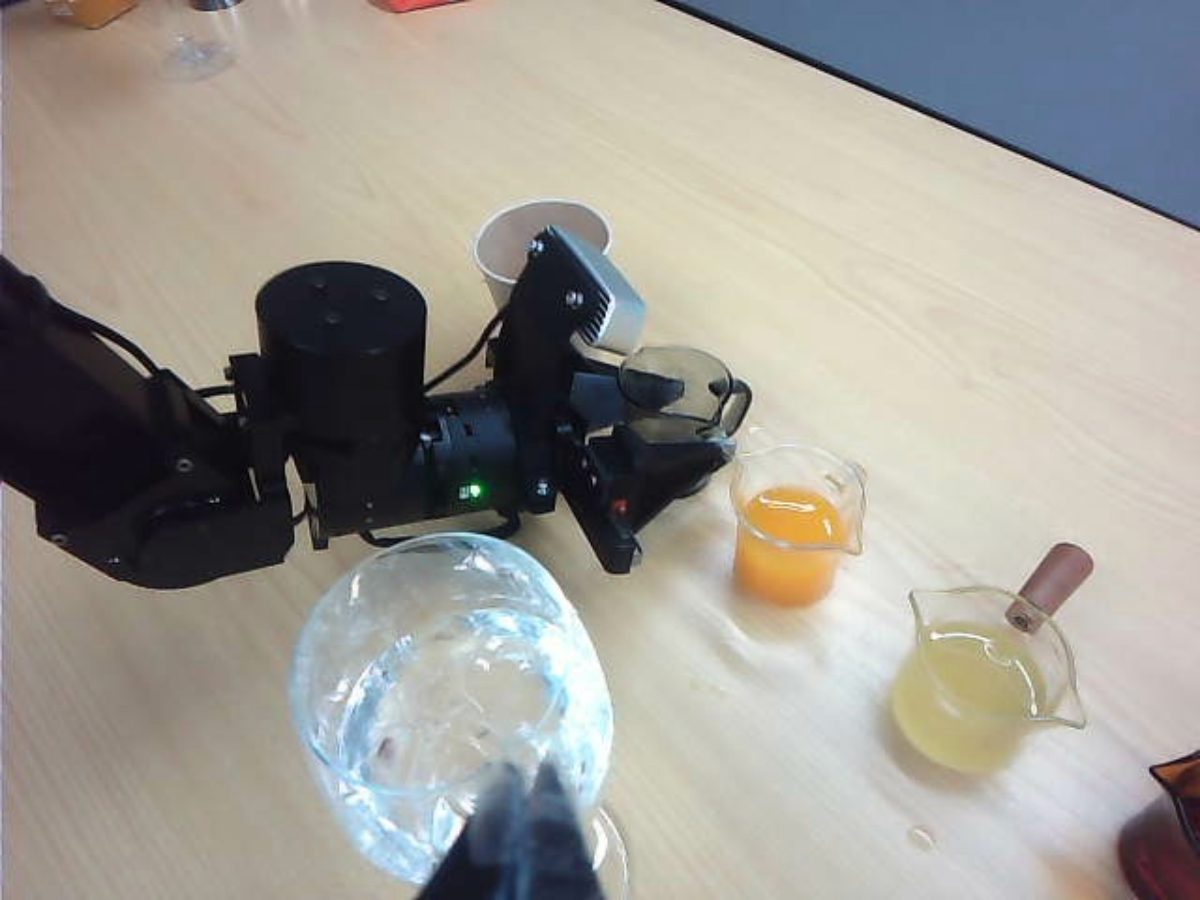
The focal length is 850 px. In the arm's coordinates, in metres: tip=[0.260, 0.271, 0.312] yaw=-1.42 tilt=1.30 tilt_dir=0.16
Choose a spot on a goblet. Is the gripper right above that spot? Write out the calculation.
Goblet: pixel (449, 724)
Going straight down, the gripper lands: below the picture
Gap right in the picture: about -0.036 m
Gap up in the picture: about 0.055 m
Picture right, in the arm's axes = (cos(yaw), sin(yaw)) = (cos(-1.42), sin(-1.42)) = (0.150, -0.989)
Picture up, in the arm's axes = (-sin(yaw), cos(yaw)) = (0.989, 0.150)
Move = gap right * picture right + gap up * picture up = -0.036 * (0.150, -0.989) + 0.055 * (0.989, 0.150) = (0.049, 0.044) m
New position = tip + move = (0.260, 0.271) + (0.049, 0.044) = (0.309, 0.315) m
Length of the move = sqrt(0.049^2 + 0.044^2) = 0.066 m
Lined up (within 0.02 m)? 0.066 >= 0.02, so no
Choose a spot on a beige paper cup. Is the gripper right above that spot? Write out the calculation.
Beige paper cup: pixel (503, 252)
Going straight down, the gripper lands: below the picture
Gap right in the picture: about -0.066 m
Gap up in the picture: about 0.365 m
Picture right, in the arm's axes = (cos(yaw), sin(yaw)) = (cos(-1.42), sin(-1.42)) = (0.150, -0.989)
Picture up, in the arm's axes = (-sin(yaw), cos(yaw)) = (0.989, 0.150)
Move = gap right * picture right + gap up * picture up = -0.066 * (0.150, -0.989) + 0.365 * (0.989, 0.150) = (0.351, 0.120) m
New position = tip + move = (0.260, 0.271) + (0.351, 0.120) = (0.611, 0.391) m
Length of the move = sqrt(0.351^2 + 0.120^2) = 0.371 m
Lined up (within 0.02 m)? 0.371 >= 0.02, so no
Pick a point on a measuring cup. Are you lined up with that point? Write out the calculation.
Measuring cup: pixel (681, 392)
Going straight down, the gripper lands: below the picture
Gap right in the picture: about 0.031 m
Gap up in the picture: about 0.280 m
Picture right, in the arm's axes = (cos(yaw), sin(yaw)) = (cos(-1.42), sin(-1.42)) = (0.150, -0.989)
Picture up, in the arm's axes = (-sin(yaw), cos(yaw)) = (0.989, 0.150)
Move = gap right * picture right + gap up * picture up = 0.031 * (0.150, -0.989) + 0.280 * (0.989, 0.150) = (0.282, 0.011) m
New position = tip + move = (0.260, 0.271) + (0.282, 0.011) = (0.542, 0.282) m
Length of the move = sqrt(0.282^2 + 0.011^2) = 0.282 m
Lined up (within 0.02 m)? 0.282 >= 0.02, so no
